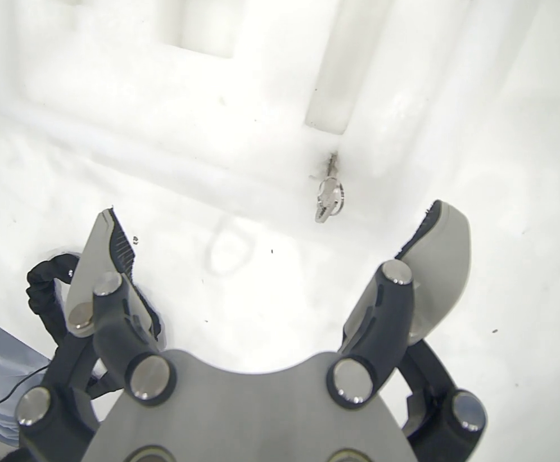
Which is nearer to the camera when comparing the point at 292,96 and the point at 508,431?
the point at 292,96

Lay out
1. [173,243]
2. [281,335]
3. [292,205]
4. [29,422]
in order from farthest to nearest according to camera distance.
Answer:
[281,335]
[173,243]
[292,205]
[29,422]

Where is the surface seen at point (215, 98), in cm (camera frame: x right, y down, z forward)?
(-3.9, -7.9, 15.0)

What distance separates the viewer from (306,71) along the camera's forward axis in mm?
135

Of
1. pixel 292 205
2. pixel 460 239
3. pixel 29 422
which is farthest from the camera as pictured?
pixel 292 205

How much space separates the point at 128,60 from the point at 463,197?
231mm

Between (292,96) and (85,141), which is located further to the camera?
(85,141)

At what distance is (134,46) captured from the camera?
14.5 centimetres

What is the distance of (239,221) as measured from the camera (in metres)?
0.217

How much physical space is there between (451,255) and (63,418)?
0.381ft

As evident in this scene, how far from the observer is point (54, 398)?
0.220 feet

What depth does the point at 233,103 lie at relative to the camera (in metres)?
0.150

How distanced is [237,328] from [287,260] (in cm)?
9.7

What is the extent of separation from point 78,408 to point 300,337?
0.676 ft

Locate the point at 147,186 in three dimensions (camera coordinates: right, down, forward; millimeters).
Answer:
(-115, -37, 221)

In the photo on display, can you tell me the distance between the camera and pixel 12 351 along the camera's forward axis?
0.525 metres

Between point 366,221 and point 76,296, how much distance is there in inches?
5.52

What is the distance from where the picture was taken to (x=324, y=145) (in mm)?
150

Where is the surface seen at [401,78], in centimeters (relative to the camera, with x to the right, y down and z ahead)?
(6.1, -7.5, 12.6)

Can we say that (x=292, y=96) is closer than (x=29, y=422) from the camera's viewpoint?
No

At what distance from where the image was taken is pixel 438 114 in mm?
128

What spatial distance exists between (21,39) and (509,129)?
329 millimetres

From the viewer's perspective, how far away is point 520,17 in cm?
12.3
